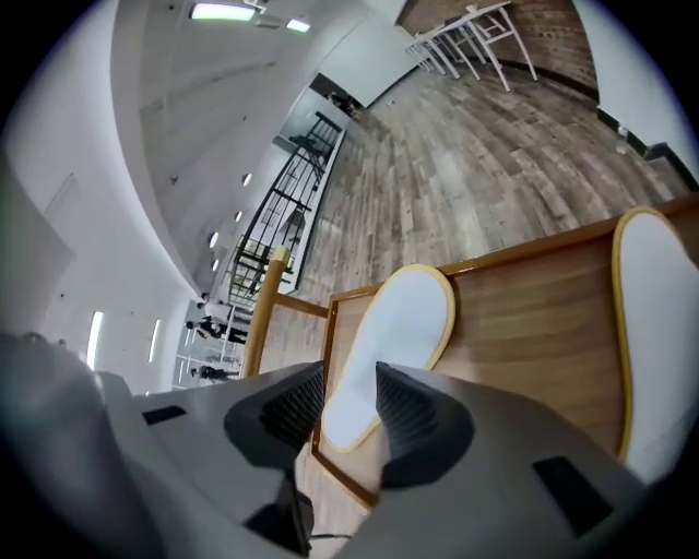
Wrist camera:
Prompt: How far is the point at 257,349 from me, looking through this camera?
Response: 21.2 cm

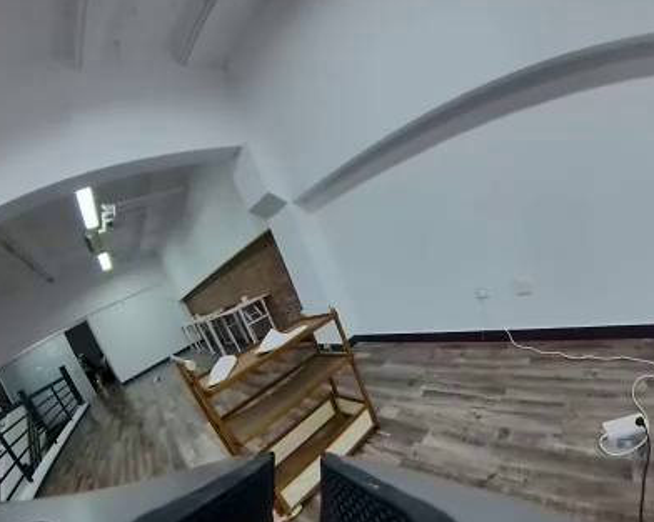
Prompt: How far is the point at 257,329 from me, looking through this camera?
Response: 387.4 cm

